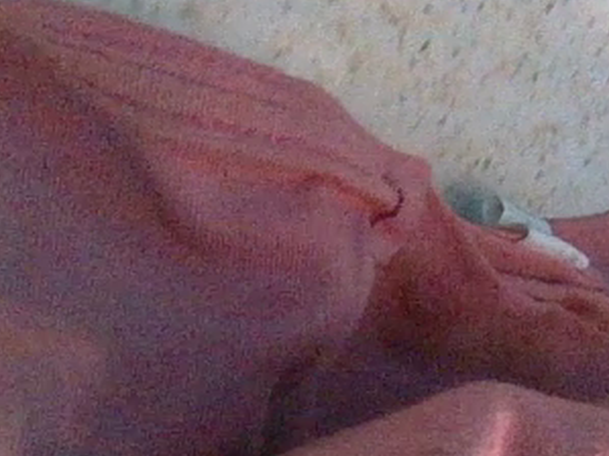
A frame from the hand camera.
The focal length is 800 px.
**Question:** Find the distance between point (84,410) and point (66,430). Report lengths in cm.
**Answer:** 0.4 centimeters

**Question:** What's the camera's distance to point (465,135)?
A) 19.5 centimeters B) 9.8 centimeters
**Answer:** A

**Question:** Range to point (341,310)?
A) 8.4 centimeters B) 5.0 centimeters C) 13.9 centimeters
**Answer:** C

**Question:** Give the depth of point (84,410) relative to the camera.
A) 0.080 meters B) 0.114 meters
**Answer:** B

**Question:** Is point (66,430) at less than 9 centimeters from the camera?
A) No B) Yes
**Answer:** A

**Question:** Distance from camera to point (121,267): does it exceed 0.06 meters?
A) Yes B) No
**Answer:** A

